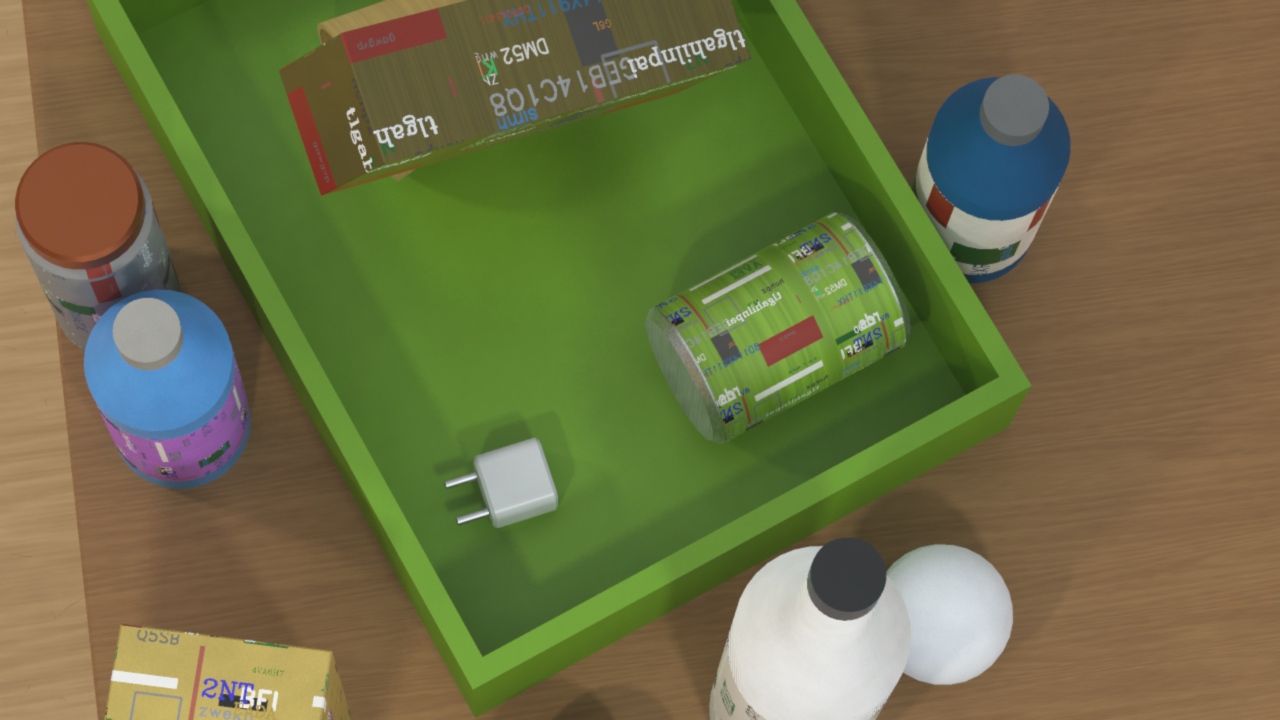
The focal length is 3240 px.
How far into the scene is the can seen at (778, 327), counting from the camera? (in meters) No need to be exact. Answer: 1.5
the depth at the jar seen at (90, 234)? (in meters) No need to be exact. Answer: 1.5
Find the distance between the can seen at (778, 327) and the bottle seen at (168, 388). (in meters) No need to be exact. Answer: 0.3
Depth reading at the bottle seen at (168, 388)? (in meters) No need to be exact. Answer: 1.5
